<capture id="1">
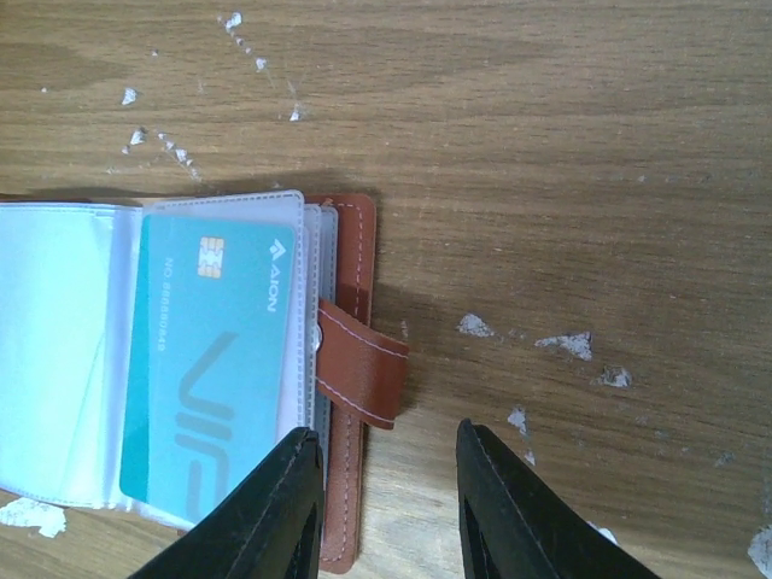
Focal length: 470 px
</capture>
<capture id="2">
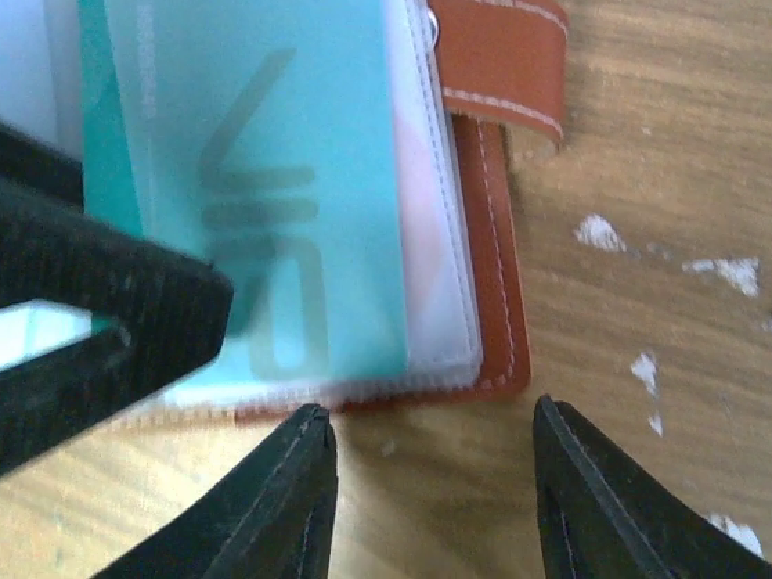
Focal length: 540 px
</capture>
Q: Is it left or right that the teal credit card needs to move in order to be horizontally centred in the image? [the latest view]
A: right
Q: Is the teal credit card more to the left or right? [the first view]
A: left
